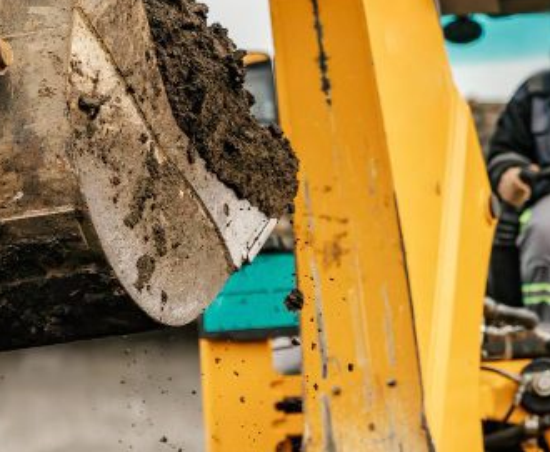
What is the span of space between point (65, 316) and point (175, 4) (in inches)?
28.1

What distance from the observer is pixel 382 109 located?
433cm

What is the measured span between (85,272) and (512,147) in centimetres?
323

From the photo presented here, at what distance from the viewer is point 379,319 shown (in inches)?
169

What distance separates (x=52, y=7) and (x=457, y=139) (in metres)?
1.68

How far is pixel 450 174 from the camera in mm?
4621

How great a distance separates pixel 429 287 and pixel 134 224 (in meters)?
1.28

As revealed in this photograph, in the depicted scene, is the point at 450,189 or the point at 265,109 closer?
the point at 450,189

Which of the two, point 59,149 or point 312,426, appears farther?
point 312,426

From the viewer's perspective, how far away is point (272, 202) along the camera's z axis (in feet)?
12.4

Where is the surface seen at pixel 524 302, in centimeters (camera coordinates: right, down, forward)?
(75, 23, 579)

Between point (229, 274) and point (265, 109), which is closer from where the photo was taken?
point (229, 274)

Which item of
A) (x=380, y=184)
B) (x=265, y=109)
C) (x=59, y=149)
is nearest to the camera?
(x=59, y=149)

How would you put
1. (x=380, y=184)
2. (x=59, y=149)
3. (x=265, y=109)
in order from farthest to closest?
1. (x=265, y=109)
2. (x=380, y=184)
3. (x=59, y=149)

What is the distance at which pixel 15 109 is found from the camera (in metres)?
3.15

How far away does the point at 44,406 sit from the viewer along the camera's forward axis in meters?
12.3

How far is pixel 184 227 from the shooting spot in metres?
3.43

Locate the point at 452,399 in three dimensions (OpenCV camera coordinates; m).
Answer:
(0.41, 0.40, 4.40)

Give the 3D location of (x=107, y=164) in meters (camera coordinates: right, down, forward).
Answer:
(-0.28, -0.10, 3.20)

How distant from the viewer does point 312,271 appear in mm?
4330

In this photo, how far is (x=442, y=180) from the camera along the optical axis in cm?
457

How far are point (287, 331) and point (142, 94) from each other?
1959mm

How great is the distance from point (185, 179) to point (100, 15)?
359 mm
